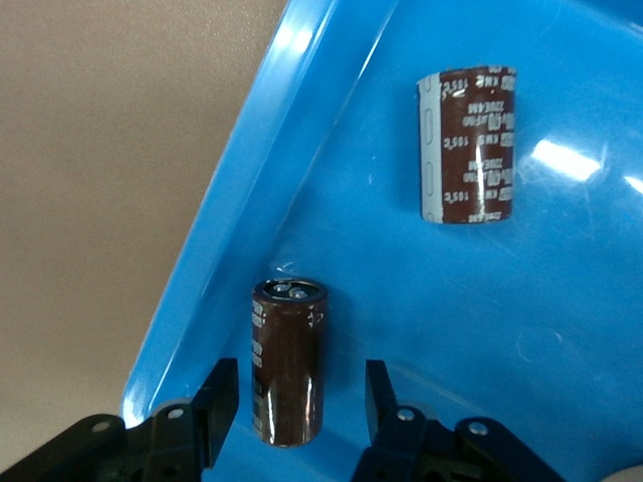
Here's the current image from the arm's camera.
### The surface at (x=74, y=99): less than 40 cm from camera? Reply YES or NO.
YES.

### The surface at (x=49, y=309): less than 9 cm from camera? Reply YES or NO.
NO.

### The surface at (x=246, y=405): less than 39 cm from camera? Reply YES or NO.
YES.

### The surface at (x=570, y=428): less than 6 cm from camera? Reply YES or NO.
NO.

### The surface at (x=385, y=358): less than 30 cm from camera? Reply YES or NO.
YES.

